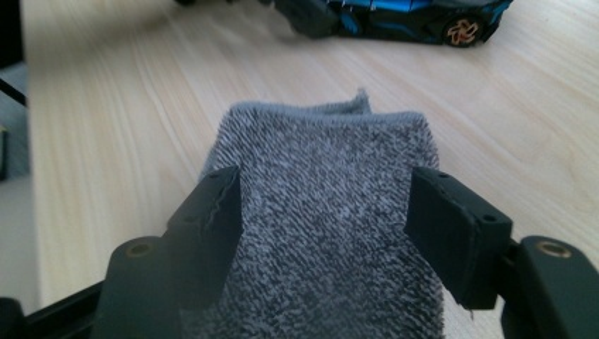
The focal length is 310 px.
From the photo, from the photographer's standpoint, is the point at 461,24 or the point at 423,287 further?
the point at 461,24

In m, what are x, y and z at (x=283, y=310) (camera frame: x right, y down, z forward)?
(-0.005, 0.044, 0.096)

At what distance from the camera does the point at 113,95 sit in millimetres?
215

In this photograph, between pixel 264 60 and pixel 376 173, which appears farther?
pixel 264 60

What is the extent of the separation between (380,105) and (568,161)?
0.312 ft

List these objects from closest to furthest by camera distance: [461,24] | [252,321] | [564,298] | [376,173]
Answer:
[564,298]
[252,321]
[376,173]
[461,24]

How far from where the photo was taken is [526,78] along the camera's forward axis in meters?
0.178

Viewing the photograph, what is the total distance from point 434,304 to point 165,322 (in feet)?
0.260

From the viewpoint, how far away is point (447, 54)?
19.6 cm

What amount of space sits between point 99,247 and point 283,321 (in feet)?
0.373

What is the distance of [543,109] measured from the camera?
165 millimetres

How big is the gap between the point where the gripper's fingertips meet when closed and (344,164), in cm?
2.1

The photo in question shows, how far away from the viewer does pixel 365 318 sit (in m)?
0.093

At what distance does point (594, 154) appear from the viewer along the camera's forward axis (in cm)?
14.8

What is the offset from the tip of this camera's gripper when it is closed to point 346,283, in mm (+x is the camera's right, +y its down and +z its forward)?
(6, 30, -15)

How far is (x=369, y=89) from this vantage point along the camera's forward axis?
0.615 feet

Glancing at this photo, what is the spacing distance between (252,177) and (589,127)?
0.172m

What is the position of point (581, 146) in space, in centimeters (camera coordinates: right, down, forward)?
(14.0, -1.1, 15.1)

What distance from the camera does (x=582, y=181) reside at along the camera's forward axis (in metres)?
0.142

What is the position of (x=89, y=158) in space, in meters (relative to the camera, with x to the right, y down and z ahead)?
(-0.128, -0.006, 0.186)

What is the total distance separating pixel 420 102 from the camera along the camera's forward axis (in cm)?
17.8

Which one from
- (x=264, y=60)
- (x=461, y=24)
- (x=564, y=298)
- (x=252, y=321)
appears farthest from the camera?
(x=264, y=60)

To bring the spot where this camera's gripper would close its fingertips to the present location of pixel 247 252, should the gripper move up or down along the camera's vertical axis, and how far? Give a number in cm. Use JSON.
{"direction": "down", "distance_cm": 2.2}

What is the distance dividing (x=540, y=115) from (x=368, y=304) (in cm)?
14.7

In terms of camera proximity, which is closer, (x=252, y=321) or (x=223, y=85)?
(x=252, y=321)

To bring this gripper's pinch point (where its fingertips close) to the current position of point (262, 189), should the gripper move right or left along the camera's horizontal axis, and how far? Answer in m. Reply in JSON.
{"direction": "left", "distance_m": 0.024}

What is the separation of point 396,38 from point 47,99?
0.251 meters
